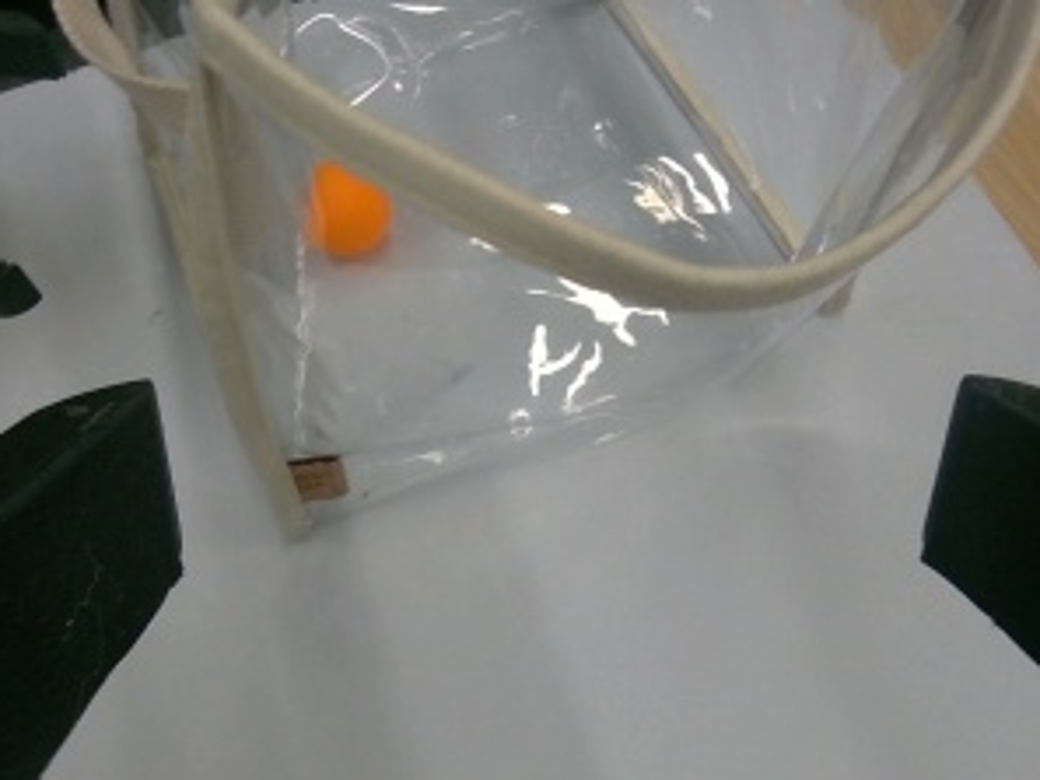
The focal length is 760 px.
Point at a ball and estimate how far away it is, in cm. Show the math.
Position in the image: (351, 211)
Opposite edges: (310, 206), (389, 222)
Span in pixels = √((389 - 310)² + (222 - 206)²) = 81 px
True span ≈ 3.5 cm
Depth = focal length · true span / span in pixels = 760 · 3.5 / 81 = 32.8 cm
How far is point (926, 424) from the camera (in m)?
0.304
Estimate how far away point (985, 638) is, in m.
0.277
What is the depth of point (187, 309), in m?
0.335
